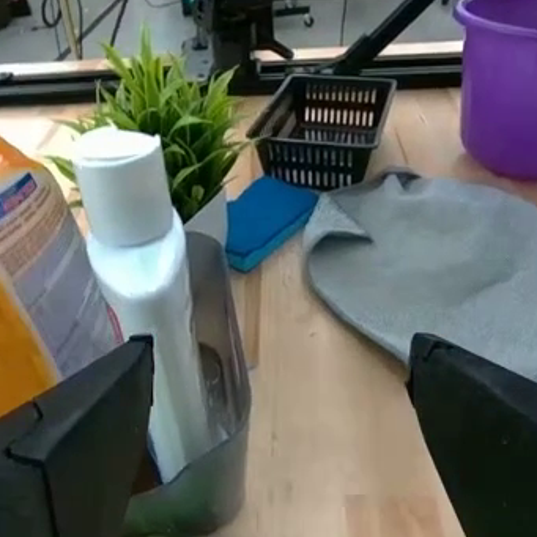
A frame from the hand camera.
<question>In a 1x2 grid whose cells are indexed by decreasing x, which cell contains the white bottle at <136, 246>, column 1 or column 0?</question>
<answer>Column 1.</answer>
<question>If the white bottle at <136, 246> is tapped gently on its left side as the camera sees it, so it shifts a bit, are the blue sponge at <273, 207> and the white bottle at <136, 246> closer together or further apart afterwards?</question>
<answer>Closer together.</answer>
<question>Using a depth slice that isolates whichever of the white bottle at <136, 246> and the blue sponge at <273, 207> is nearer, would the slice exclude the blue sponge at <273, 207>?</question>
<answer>Yes.</answer>
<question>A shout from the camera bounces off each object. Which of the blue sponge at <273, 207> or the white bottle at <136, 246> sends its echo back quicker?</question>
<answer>The white bottle.</answer>
